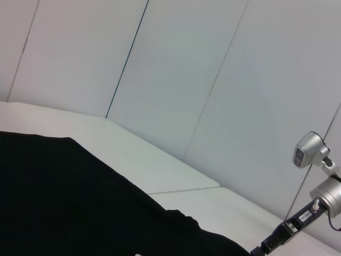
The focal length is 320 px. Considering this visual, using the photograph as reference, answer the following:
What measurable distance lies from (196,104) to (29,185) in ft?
2.23

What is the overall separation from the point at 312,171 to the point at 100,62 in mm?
774

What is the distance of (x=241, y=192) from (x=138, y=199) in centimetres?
46.5

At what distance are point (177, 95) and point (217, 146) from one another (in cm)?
23.2

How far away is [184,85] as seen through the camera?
112.3 centimetres

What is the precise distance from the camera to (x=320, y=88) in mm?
908

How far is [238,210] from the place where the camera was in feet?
2.76

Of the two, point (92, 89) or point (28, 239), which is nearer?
point (28, 239)

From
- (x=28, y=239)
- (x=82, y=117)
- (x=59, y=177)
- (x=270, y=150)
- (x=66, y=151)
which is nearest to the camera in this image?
(x=28, y=239)

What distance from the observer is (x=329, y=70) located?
0.90 m

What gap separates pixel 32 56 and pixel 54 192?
1.965 ft

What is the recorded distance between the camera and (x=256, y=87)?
998 mm

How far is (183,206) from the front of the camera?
71.3 cm

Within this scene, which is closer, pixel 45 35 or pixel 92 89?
pixel 45 35

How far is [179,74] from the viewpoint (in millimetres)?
1133

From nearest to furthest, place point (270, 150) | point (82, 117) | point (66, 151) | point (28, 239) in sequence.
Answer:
point (28, 239) < point (66, 151) < point (270, 150) < point (82, 117)

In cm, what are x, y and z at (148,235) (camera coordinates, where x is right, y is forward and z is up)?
(-3.0, 51.8, -16.8)

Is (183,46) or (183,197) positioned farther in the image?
(183,46)

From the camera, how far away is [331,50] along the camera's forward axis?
90.1 cm

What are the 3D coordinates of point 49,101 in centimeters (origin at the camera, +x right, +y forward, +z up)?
(-39.0, 108.4, 9.4)

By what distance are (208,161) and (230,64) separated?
1.053ft

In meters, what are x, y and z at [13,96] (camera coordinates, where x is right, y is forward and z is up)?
(-0.466, 0.993, 0.102)

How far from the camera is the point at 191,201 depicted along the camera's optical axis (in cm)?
76.2
